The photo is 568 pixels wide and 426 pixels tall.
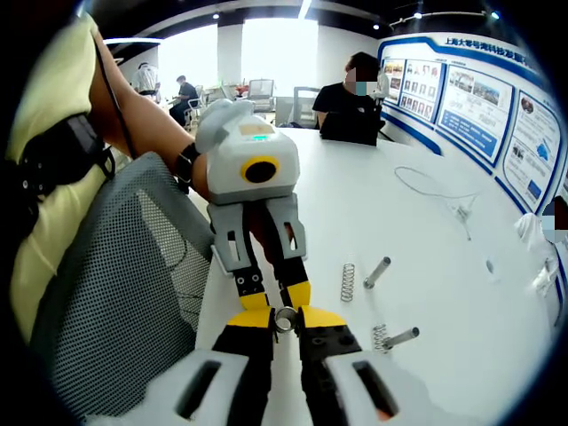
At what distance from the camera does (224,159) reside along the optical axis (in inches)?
4.65

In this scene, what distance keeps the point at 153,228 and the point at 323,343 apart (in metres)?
0.217

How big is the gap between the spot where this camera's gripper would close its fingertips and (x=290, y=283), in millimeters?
24

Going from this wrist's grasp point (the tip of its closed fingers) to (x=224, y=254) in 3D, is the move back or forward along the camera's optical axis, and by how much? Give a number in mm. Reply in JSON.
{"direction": "forward", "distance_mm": 19}

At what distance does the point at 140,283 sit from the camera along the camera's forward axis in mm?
148

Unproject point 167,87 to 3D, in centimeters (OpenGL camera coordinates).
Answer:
(-273.1, 300.1, -279.4)

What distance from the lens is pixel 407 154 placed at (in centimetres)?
63.6

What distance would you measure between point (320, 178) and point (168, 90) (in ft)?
15.256

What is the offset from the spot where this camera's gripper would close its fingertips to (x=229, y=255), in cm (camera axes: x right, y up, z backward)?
(-5.1, 3.3, -1.9)

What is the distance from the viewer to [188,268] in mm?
231

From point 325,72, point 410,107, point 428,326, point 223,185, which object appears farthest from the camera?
point 325,72

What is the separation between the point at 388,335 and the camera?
17.4 cm

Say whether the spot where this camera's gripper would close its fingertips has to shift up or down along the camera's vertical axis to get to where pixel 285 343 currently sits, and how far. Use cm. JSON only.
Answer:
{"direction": "down", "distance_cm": 7.6}

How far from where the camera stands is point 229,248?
146 millimetres

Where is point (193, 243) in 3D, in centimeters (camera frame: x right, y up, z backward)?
(-13.9, -3.6, -25.0)

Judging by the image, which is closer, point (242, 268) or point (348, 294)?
point (242, 268)

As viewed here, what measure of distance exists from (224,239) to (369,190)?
36.2 centimetres

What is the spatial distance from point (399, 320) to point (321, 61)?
4.571m

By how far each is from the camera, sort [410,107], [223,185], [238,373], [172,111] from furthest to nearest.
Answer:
[172,111] → [410,107] → [223,185] → [238,373]

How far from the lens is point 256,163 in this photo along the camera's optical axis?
0.123 m

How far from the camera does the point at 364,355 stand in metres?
0.051

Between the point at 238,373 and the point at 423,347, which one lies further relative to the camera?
the point at 423,347

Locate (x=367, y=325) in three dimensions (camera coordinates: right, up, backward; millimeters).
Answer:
(99, -130, -188)

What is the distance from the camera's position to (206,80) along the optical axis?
121.99 inches

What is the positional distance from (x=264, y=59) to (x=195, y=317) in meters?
4.499

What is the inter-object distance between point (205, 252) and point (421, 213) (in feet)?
1.477

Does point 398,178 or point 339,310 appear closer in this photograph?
point 339,310
